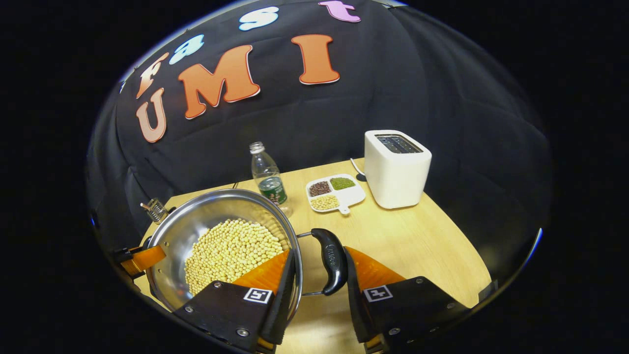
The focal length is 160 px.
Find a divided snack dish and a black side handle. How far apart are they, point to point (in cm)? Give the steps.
Divided snack dish: pixel (350, 195), depth ≈ 41.3 cm
Black side handle: pixel (332, 254), depth ≈ 11.9 cm
Offset across the image ≈ 8.4 cm
Depth offset = 41.3 - 11.9 = 29.4 cm
Distance = √(offset across the image² + depth offset²) = √(8.4² + 29.4²) = 30.6 cm
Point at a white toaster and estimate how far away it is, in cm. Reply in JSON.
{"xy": [398, 158], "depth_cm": 28.1}
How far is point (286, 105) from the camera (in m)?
0.555
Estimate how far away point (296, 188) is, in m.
0.522
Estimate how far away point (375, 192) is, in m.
0.383
